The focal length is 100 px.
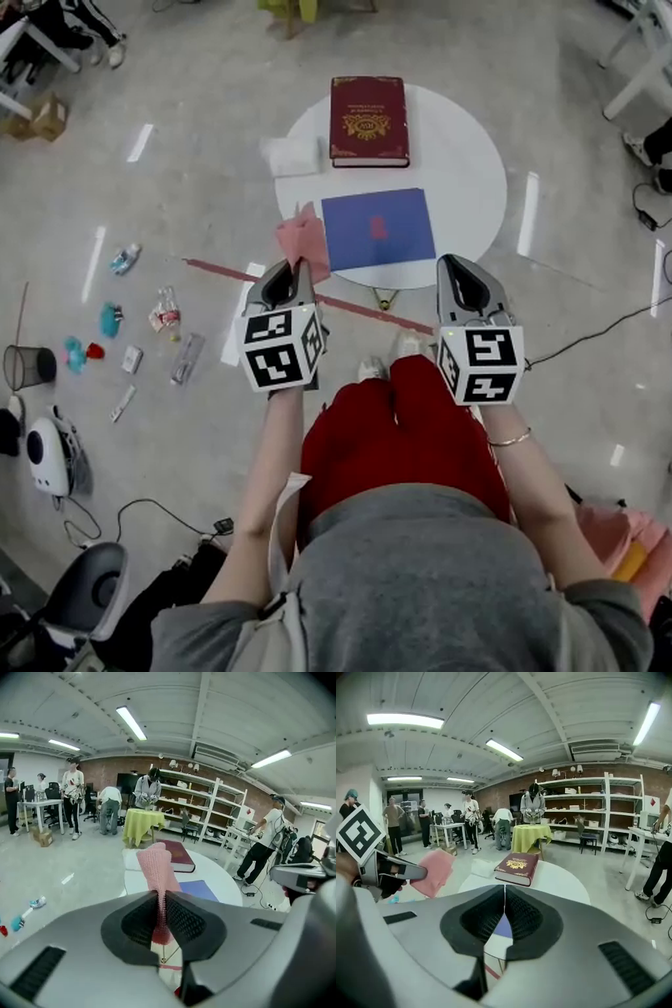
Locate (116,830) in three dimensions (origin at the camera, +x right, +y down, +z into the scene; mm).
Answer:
(-1197, -227, 2131)

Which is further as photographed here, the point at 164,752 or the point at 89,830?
the point at 164,752

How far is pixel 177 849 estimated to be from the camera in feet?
1.599

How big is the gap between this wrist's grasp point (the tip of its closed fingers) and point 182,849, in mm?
396

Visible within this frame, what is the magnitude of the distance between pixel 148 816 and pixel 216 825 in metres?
2.616

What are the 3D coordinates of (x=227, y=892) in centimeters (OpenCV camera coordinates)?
(24.0, 20.9, 34.1)

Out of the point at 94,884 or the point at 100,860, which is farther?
the point at 100,860

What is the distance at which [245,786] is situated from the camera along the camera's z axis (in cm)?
273.6

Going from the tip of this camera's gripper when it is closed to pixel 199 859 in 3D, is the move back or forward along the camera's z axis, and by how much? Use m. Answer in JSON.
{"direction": "forward", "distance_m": 0.431}

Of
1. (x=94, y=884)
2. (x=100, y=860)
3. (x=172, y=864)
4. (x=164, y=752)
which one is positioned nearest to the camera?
(x=172, y=864)

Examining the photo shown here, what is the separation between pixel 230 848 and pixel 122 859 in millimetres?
3198

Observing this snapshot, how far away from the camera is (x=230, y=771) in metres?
2.623

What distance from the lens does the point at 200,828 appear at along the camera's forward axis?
3.139 m

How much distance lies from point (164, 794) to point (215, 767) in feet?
6.191

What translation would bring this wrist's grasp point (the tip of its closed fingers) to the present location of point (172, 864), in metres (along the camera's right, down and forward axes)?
(0.018, 0.037, 0.265)

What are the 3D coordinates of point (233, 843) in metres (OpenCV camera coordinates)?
(1.161, 0.061, 1.615)

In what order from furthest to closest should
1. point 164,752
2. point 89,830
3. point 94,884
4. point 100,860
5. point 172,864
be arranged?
1. point 164,752
2. point 89,830
3. point 100,860
4. point 94,884
5. point 172,864

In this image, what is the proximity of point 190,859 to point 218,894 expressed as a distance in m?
0.182

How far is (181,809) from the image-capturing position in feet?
9.433

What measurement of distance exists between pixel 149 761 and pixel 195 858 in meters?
3.808

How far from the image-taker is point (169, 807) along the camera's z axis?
3141 mm

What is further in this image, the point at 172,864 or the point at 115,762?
the point at 115,762

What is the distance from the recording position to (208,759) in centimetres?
236.4

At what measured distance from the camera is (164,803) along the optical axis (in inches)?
123.21

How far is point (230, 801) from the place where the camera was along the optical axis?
2530 mm

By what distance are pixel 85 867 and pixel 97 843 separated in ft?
2.265

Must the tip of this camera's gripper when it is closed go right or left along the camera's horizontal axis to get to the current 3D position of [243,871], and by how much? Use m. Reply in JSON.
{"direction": "right", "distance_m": 1.271}
